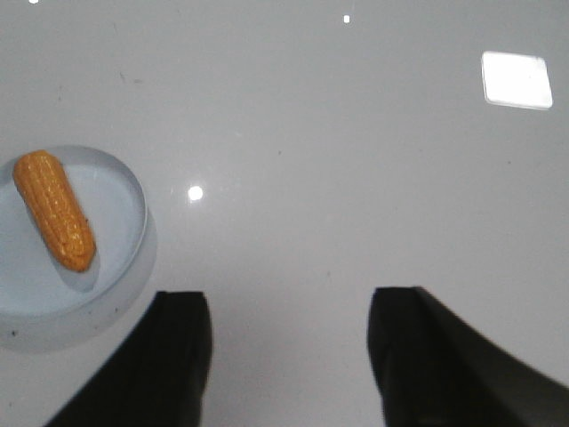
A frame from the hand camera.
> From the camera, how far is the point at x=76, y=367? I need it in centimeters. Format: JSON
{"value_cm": 37.7}
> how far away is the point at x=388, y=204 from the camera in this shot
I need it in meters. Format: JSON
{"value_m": 0.465}
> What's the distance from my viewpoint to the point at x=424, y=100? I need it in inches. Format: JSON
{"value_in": 21.3}
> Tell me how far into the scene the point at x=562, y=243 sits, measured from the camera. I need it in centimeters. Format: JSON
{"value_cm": 44.9}
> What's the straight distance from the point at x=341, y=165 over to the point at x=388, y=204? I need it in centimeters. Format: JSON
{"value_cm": 6.7}
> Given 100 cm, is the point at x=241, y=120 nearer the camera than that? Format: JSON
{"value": true}
